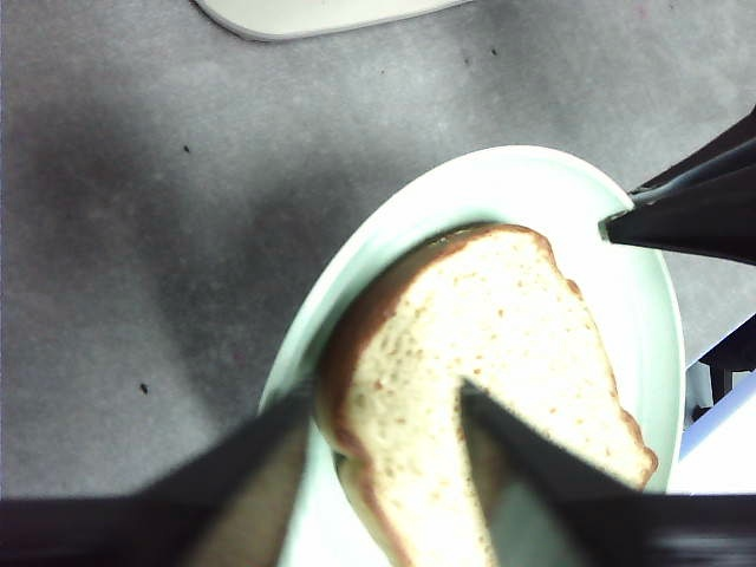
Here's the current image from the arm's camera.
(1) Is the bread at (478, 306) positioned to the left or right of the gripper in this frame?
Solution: right
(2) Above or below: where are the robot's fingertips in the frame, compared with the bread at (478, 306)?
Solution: below
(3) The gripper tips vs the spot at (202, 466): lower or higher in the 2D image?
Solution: higher
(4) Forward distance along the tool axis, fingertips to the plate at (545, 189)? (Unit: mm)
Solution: approximately 49 millimeters
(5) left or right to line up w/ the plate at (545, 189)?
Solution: right
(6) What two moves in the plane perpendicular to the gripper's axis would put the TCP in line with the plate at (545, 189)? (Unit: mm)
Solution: 49 millimeters right; 41 millimeters up
